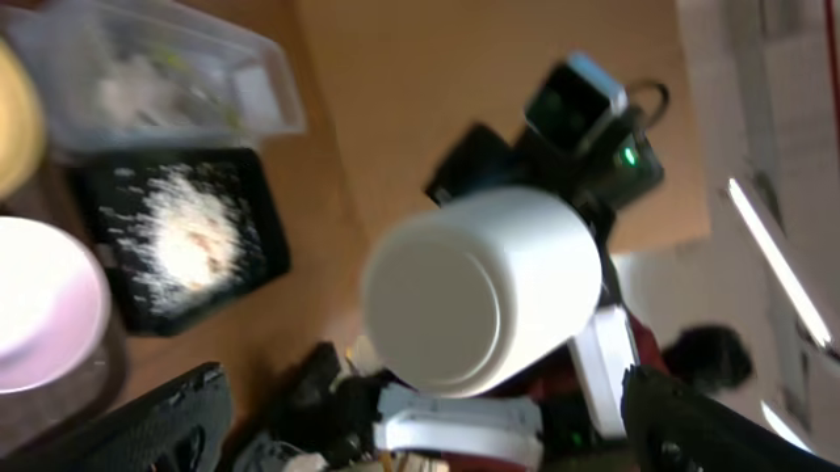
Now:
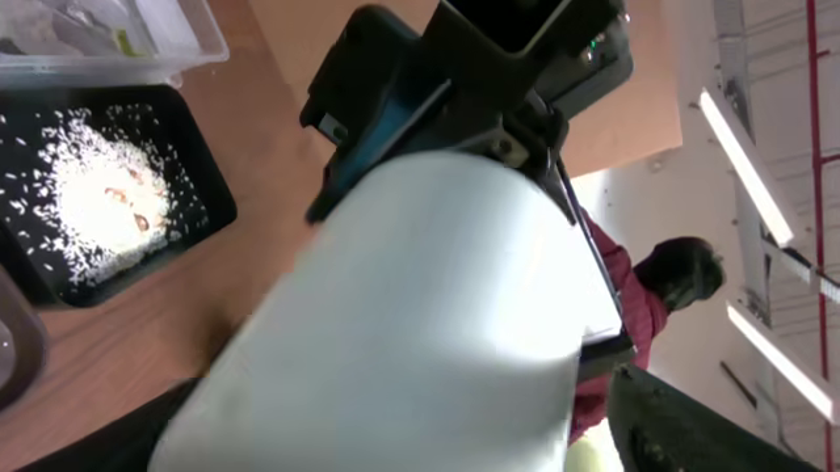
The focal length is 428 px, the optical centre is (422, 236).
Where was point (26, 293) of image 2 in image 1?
[124, 318]
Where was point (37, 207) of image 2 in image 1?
[136, 245]
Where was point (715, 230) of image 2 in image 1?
[746, 322]
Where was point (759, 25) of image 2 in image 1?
[786, 124]
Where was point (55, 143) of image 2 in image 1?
[156, 192]
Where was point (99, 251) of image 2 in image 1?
[177, 287]
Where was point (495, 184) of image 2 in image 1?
moved
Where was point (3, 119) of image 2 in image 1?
[127, 172]
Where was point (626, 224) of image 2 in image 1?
[651, 307]
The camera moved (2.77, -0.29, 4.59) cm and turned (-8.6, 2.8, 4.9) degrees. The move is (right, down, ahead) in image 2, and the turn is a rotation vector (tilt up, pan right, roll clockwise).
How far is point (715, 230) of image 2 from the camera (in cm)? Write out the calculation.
Same point in image 1: (746, 322)
Lens distortion: small
Without the rotation = (746, 322) rotated by (8.6, -2.8, -4.9) degrees = (713, 229)
Shift in x = 713 - 715 = -2 px, too small to triangulate
Estimated depth: about 318.7 cm
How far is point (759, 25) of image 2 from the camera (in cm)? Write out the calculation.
Same point in image 1: (786, 124)
Lens distortion: small
Without the rotation = (786, 124) rotated by (8.6, -2.8, -4.9) degrees = (757, 27)
Shift in x = 757 - 759 = -2 px, too small to triangulate
Estimated depth: about 260.1 cm
